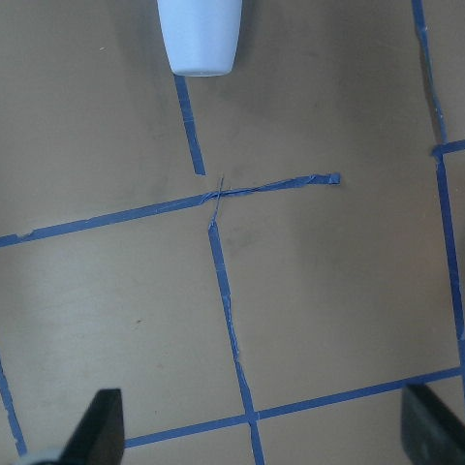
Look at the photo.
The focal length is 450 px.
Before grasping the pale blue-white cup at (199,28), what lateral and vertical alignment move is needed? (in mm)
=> Shift 35 millimetres to the left and 206 millimetres up.
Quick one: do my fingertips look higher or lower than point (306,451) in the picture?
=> In the picture, the fingertips appear higher than point (306,451).
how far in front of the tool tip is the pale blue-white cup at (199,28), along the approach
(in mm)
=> Around 227 millimetres to go.
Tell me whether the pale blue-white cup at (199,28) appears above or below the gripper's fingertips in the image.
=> The pale blue-white cup at (199,28) appears above the gripper's fingertips in the image.
